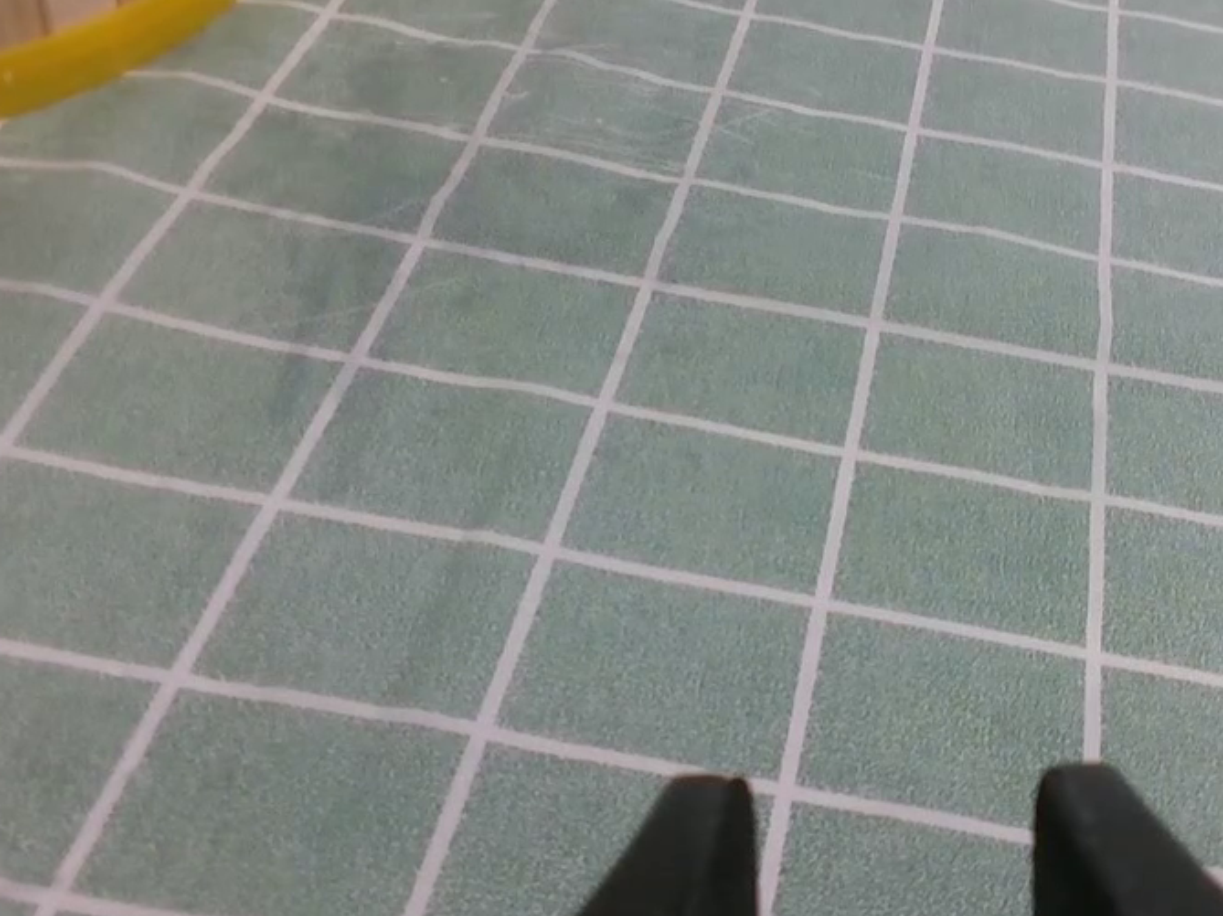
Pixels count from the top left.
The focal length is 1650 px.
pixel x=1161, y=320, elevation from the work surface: 0 inches
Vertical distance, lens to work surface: 8 inches
